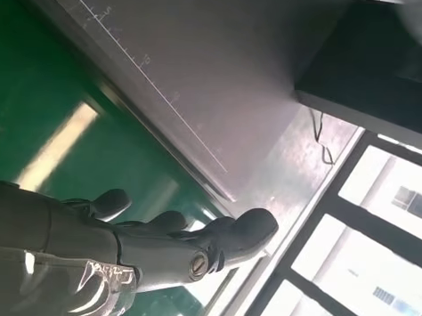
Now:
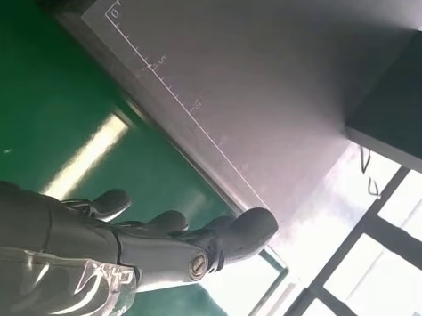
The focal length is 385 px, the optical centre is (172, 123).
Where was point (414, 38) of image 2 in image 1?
[353, 4]
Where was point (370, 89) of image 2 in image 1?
[316, 53]
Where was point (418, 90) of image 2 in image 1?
[359, 50]
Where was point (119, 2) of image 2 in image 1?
out of view
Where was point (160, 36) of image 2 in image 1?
out of view
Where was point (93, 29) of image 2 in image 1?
out of view
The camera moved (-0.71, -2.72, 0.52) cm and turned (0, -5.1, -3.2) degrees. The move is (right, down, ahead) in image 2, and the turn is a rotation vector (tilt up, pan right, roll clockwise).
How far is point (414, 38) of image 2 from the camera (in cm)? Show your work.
Match in image 1: (353, 4)
Lens distortion: small
With the camera's turn undone = (353, 4) rotated by (0, 5.1, 3.2) degrees = (404, 10)
Shift in y = 10 − 38 = -28 px
Pixels from centre = 10 − 123 = -113 px
Depth = (focal length × move down − pixels from centre × move ahead) ÷ shift = (385 × (-2.72) − (-113) × 0.52) ÷ (-28) = (-1047.2 − (-58.76)) ÷ (-28) = -988.44 ÷ (-28) = 35.3 cm
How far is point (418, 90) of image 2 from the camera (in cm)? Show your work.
Match in image 1: (359, 50)
Lens distortion: small
With the camera's turn undone = (359, 50) rotated by (0, 5.1, 3.2) degrees = (407, 58)
Shift in y = 58 − 90 = -32 px
Pixels from centre = 58 − 123 = -65 px
Depth = (focal length × move down − pixels from centre × move ahead) ÷ shift = (385 × (-2.72) − (-65) × 0.52) ÷ (-32) = (-1047.2 − (-33.8)) ÷ (-32) = -1013.4 ÷ (-32) = 31.7 cm
